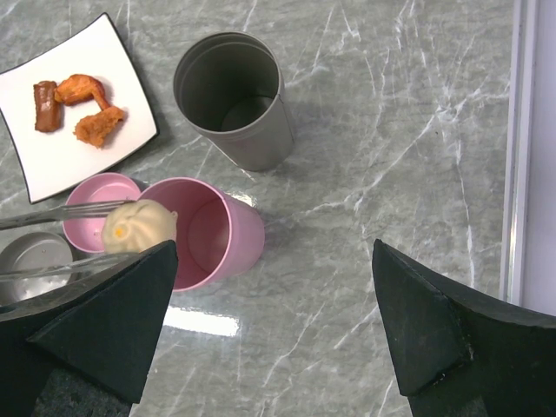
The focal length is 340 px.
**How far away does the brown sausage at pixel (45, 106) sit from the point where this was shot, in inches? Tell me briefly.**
In camera coordinates, the brown sausage at pixel (45, 106) has a depth of 19.3 inches.

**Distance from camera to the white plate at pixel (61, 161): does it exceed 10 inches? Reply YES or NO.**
YES

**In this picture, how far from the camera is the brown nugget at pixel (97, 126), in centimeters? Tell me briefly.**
From the lens, the brown nugget at pixel (97, 126) is about 46.2 centimeters away.

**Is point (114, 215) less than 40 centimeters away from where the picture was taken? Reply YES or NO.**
YES

